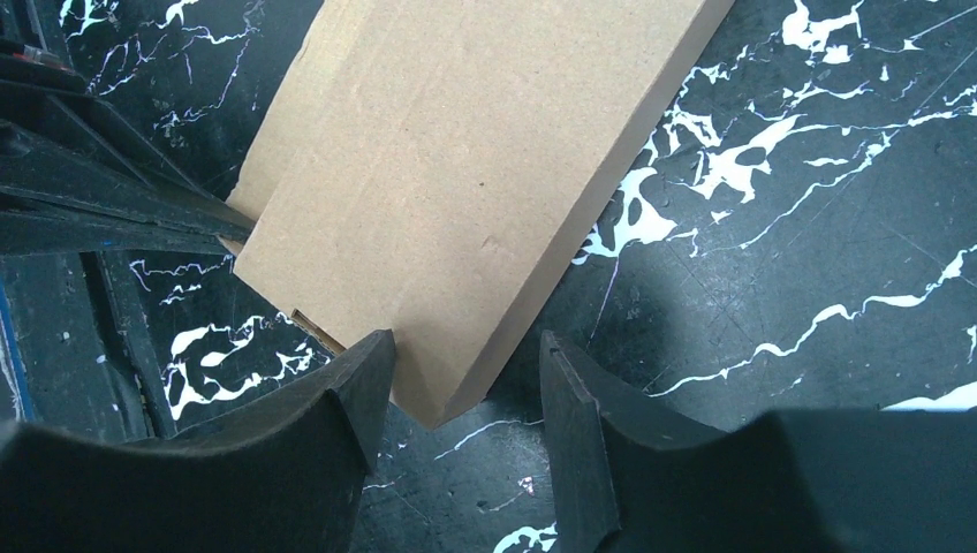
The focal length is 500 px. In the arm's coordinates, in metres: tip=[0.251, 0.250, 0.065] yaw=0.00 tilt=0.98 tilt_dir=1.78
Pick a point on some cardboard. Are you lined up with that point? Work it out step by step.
Cardboard: at (466, 112)
Where the gripper would land, going straight down: (463, 340)
Gap right in the image: about 0.002 m
Gap up in the image: about 0.068 m
Image right, in the arm's axes = (cos(yaw), sin(yaw)) = (cos(0.00), sin(0.00)) = (1.000, 0.000)
Image up, in the arm's axes = (-sin(yaw), cos(yaw)) = (0.000, 1.000)
Move = gap right * image right + gap up * image up = 0.002 * (1.000, 0.000) + 0.068 * (0.000, 1.000) = (0.002, 0.068) m
New position = tip + move = (0.251, 0.250) + (0.002, 0.068) = (0.253, 0.318) m
Distance to move = sqrt(0.002^2 + 0.068^2) = 0.068 m
Lined up (within 0.02 m)? 0.068 >= 0.02, so no
